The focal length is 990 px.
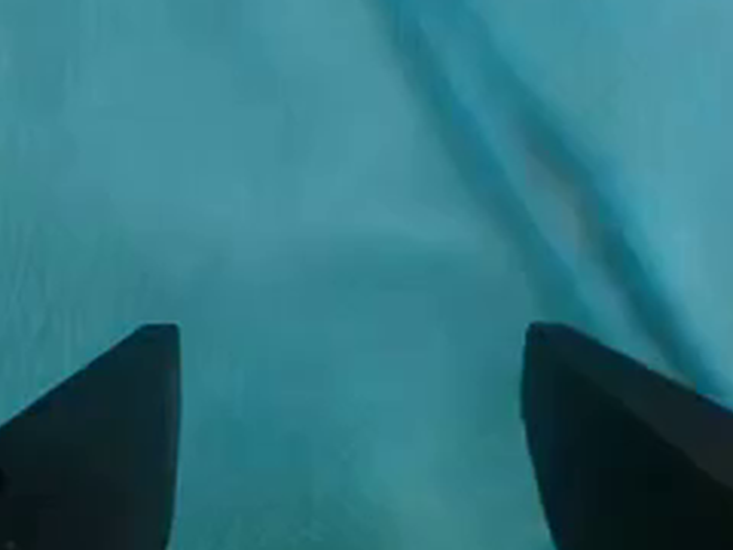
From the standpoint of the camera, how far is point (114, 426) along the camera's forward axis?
0.08 metres

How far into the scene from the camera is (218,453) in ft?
0.47

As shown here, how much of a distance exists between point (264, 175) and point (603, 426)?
0.08m

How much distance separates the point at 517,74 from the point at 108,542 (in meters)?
0.12

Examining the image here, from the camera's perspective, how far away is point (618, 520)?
0.09 m

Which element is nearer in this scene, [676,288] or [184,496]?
[184,496]

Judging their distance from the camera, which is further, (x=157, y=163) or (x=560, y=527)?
(x=157, y=163)

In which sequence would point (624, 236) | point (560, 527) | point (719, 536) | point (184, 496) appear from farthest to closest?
1. point (624, 236)
2. point (184, 496)
3. point (560, 527)
4. point (719, 536)

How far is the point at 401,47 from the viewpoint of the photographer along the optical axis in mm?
165

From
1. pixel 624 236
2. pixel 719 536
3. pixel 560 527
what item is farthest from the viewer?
pixel 624 236

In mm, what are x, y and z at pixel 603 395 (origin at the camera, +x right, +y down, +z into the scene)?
(21, 10, 91)

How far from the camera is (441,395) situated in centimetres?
15.2

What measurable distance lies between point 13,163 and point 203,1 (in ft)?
0.14

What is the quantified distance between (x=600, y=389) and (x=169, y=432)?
0.04m

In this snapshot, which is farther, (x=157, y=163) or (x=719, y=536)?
(x=157, y=163)

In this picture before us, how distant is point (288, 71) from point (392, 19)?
0.067ft

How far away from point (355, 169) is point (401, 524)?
0.178 feet

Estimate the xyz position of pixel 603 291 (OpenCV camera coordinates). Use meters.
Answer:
(0.037, 0.002, 0.160)

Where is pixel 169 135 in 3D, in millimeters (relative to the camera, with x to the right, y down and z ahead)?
(-31, -22, 153)

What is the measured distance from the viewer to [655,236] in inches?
6.51

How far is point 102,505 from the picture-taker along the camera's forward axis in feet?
0.24

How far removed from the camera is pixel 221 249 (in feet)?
0.49

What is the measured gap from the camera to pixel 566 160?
165 mm
